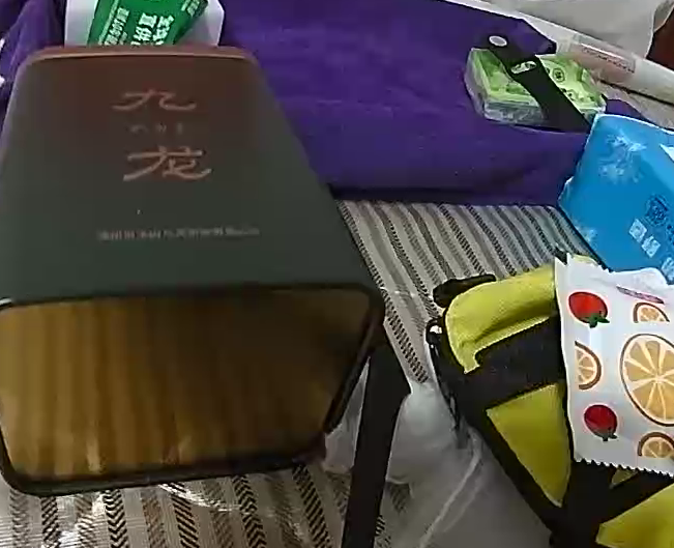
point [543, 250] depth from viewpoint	0.27 m
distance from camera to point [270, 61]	0.34 m
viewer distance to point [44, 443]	0.12 m
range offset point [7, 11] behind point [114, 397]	0.19 m
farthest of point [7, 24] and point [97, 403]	point [7, 24]
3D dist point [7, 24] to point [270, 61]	0.15 m
